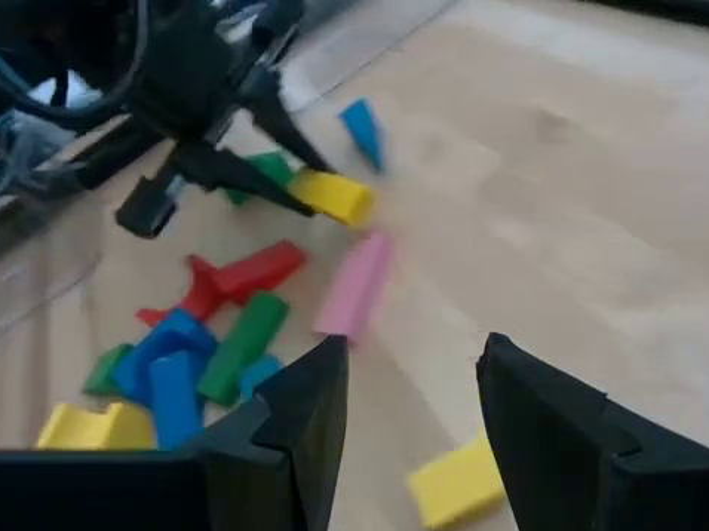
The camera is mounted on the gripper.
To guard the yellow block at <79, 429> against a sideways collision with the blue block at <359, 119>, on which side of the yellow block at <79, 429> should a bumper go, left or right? right
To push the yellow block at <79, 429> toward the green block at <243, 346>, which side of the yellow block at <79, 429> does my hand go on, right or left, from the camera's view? left
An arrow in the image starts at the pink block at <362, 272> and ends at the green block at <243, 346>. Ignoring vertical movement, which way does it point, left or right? left
